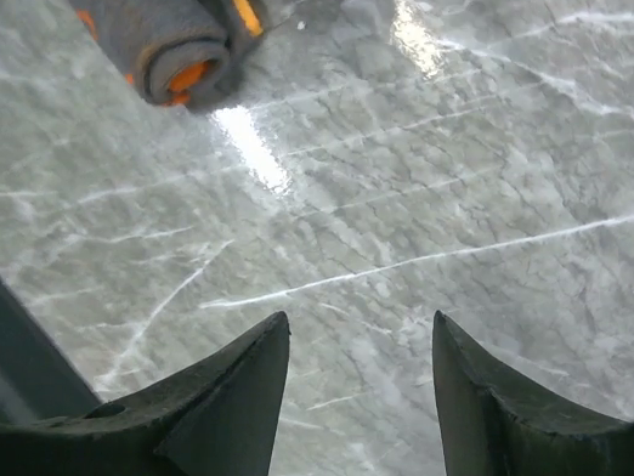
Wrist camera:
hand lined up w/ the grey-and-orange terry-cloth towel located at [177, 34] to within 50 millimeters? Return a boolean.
false

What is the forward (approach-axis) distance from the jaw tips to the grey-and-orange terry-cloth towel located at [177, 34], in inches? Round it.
Approximately 6 inches.

